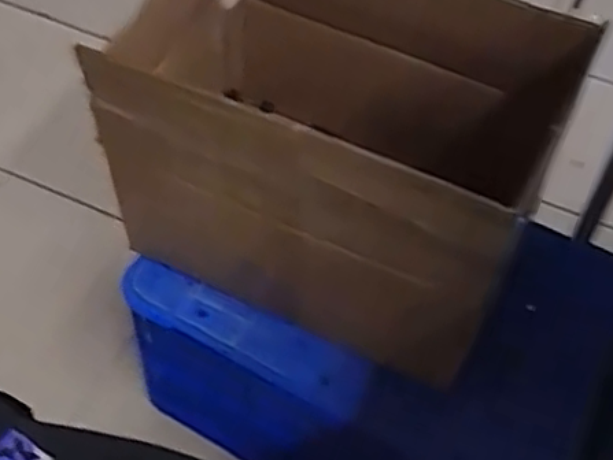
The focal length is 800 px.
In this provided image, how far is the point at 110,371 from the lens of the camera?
3.684ft

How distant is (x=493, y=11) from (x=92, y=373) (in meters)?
0.710

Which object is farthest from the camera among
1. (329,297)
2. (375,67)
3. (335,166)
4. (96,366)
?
(96,366)

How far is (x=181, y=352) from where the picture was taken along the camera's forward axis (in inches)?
41.47

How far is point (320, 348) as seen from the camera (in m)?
0.968

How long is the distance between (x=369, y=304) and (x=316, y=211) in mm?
149

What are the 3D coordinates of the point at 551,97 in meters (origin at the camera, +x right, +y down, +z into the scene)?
(0.266, -0.143, 0.862)

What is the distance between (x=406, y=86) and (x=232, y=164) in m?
0.319

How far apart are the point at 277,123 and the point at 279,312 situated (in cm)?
31.7

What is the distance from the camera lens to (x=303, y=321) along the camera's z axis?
96.3 cm

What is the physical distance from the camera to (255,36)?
108.1cm

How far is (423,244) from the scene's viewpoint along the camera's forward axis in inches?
29.20

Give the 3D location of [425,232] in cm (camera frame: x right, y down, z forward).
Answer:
(10.8, 0.2, 72.5)

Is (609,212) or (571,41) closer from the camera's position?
(571,41)

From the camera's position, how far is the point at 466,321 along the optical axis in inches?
32.67

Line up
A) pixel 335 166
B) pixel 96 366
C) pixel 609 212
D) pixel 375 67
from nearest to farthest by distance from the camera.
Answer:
pixel 335 166 → pixel 375 67 → pixel 96 366 → pixel 609 212

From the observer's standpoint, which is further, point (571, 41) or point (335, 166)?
point (571, 41)

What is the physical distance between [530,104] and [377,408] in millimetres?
391

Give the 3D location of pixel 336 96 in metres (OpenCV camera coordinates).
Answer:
(0.041, -0.182, 1.086)

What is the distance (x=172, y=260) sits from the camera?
99.8 centimetres

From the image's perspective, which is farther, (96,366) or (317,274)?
(96,366)

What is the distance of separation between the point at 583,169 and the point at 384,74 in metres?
0.551

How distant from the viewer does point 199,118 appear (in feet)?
2.470
